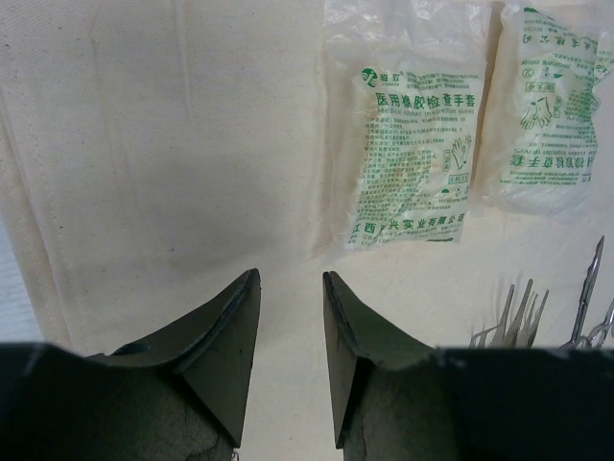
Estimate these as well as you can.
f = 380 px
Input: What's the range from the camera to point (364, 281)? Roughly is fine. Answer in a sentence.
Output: The distance between the lens and point (364, 281) is 22 cm.
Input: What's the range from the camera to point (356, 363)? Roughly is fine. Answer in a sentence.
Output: The distance between the lens and point (356, 363) is 6 cm.
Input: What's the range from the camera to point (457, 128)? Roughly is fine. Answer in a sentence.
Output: The distance between the lens and point (457, 128) is 19 cm.
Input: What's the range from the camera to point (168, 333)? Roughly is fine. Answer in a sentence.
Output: The distance between the lens and point (168, 333) is 8 cm.
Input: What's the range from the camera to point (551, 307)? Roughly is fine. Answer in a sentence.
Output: The distance between the lens and point (551, 307) is 32 cm.
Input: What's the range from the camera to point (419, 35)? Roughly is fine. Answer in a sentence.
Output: The distance between the lens and point (419, 35) is 18 cm.
